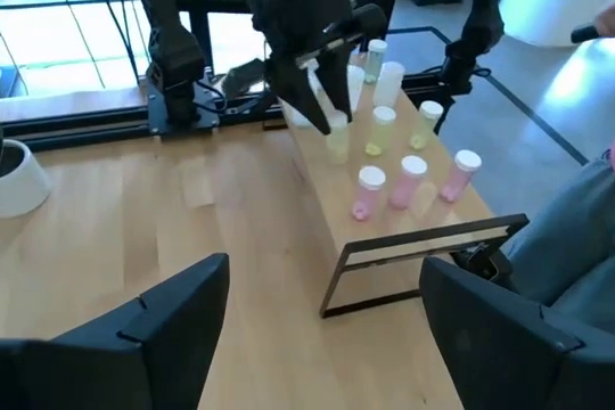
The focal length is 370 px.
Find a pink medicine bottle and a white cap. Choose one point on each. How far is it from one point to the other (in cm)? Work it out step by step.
Pink medicine bottle: pixel (415, 165), depth ≈ 38.8 cm
White cap: pixel (371, 177), depth ≈ 37.2 cm
Offset in the image plane ≈ 5.1 cm
Depth offset = 38.8 − 37.2 = 1.6 cm
Total distance = √(offset in the image plane² + depth offset²) = √(5.1² + 1.6²) = 5.3 cm
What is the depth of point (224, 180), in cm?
63.8
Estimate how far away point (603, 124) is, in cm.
223.8
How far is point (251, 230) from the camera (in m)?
0.574
